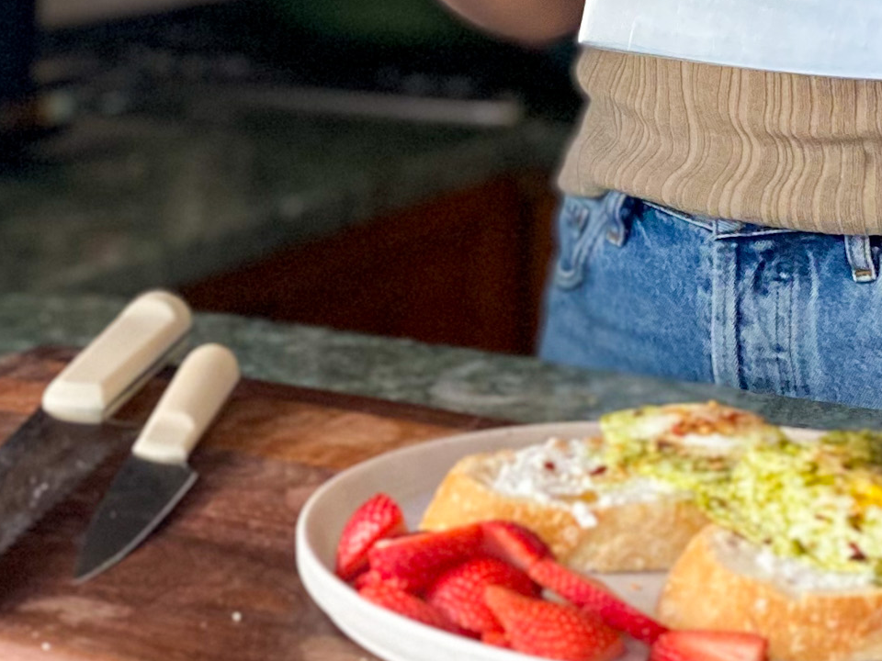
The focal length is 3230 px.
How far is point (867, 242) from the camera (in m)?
1.352
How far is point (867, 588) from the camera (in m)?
1.031
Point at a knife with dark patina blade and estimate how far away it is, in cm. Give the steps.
Pixel: (160, 461)
Opposite edges: (83, 581), (225, 348)
Size in the image = √((225 − 83)² + (581 − 348)²) = 273 px
Real size ≈ 10.1 cm
Depth = focal length × real size / size in the image = 3230 × 10.1 / 273 = 119.5 cm
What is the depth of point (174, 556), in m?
1.129
